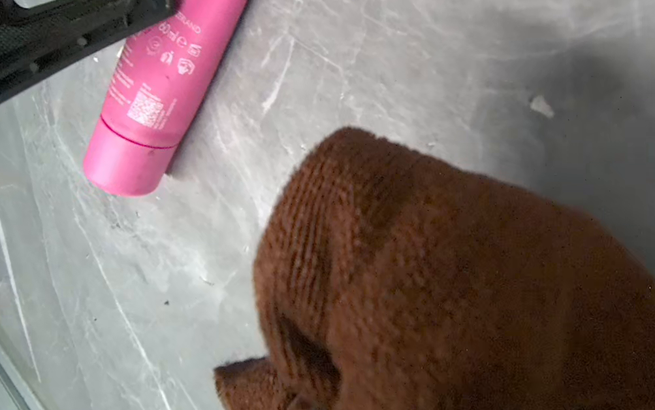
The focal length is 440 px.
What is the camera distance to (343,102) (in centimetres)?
13.6

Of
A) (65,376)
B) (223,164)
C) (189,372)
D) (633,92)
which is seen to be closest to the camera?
(633,92)

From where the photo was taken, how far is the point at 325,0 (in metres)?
0.133

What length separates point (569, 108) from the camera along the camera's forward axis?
0.333 feet

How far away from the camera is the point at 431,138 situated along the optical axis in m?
0.122

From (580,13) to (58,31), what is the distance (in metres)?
0.148

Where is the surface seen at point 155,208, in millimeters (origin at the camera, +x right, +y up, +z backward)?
(-74, 0, -198)

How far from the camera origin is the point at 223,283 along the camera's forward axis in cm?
18.0

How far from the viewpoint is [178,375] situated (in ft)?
0.671

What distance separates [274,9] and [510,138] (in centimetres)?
8.8

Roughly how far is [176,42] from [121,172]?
5.3cm

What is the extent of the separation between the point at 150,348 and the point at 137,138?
9.5 centimetres

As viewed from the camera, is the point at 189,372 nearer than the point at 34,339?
Yes

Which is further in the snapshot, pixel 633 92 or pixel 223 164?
pixel 223 164

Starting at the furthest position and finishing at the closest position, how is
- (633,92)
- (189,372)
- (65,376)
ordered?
(65,376) → (189,372) → (633,92)

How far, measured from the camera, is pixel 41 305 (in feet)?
0.885

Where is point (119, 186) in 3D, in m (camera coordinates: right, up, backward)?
(-0.081, 0.008, -0.176)

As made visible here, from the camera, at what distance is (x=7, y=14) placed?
0.127 meters

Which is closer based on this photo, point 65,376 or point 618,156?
point 618,156

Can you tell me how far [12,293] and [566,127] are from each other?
31.8 cm

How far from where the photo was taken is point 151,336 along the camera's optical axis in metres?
0.213

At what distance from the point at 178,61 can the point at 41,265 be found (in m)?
0.174

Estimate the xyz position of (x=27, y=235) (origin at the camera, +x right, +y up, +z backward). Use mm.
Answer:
(-175, -14, -272)
